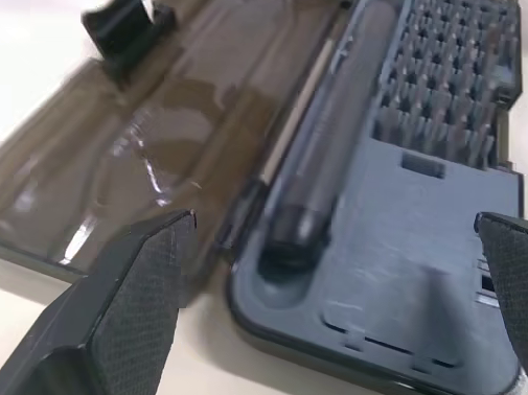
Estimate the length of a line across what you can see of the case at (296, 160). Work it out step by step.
Physical size ≈ 17.1 cm
Edge pixels: (44, 106), (522, 210)
Size in the image = √((522 − 44)² + (210 − 106)²) = 489 px
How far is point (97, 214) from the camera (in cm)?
12.8
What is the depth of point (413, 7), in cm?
19.7
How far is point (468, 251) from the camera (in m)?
0.119
